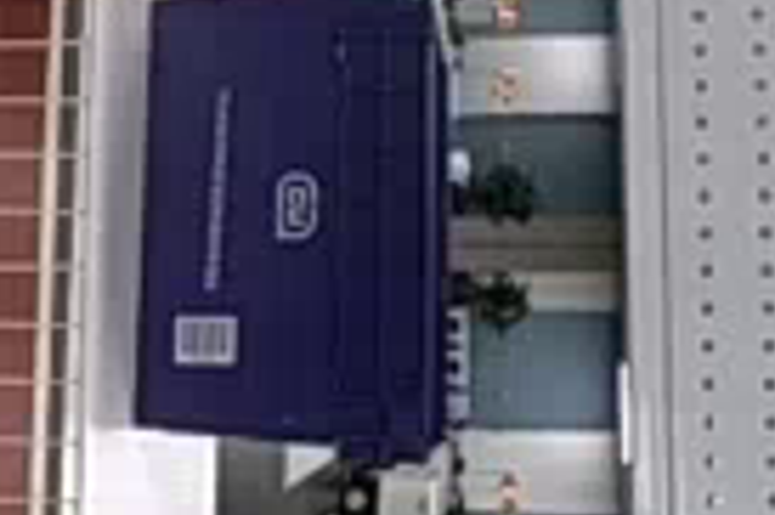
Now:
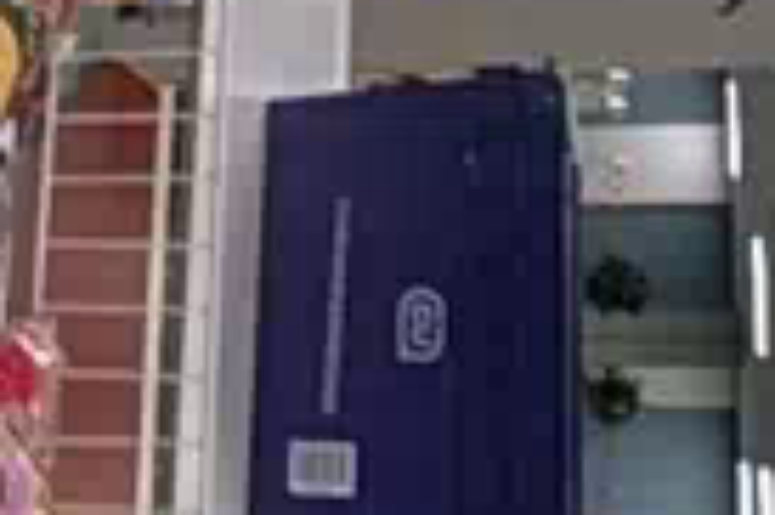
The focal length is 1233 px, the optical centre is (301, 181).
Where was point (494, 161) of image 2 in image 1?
[362, 49]
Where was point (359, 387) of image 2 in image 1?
[239, 265]
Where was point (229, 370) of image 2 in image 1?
[117, 255]
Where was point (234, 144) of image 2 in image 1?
[120, 38]
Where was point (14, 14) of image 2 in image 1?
out of view
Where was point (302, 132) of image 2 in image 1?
[184, 26]
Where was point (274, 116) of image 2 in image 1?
[158, 11]
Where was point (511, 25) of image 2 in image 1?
out of view
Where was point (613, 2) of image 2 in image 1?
out of view
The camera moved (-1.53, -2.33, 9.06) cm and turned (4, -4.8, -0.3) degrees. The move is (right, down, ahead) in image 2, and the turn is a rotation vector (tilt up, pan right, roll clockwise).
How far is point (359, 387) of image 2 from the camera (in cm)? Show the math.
Same point in image 1: (239, 265)
Lens distortion: small
With the camera's turn undone = (239, 265) rotated by (-4, 4.8, 0.3) degrees = (342, 352)
Shift in y = 352 - 387 = -35 px
Pixels from centre = 352 - 181 = 171 px
Depth = (focal length × move down - pixels from centre × move ahead) / shift = (1233 × (-2.33) - 171 × 9.06) / (-35) = (-2872.89 - 1549.26) / (-35) = -4422.15 / (-35) = 126.3 cm
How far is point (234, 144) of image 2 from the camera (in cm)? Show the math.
Same point in image 1: (120, 38)
Lens distortion: small
With the camera's turn undone = (120, 38) rotated by (-4, 4.8, 0.3) degrees = (226, 125)
Shift in y = 125 - 144 = -19 px
Pixels from centre = 125 - 181 = -56 px
Depth = (focal length × move down - pixels from centre × move ahead) / shift = (1233 × (-2.33) - (-56) × 9.06) / (-19) = (-2872.89 - (-507.36)) / (-19) = -2365.53 / (-19) = 124.5 cm
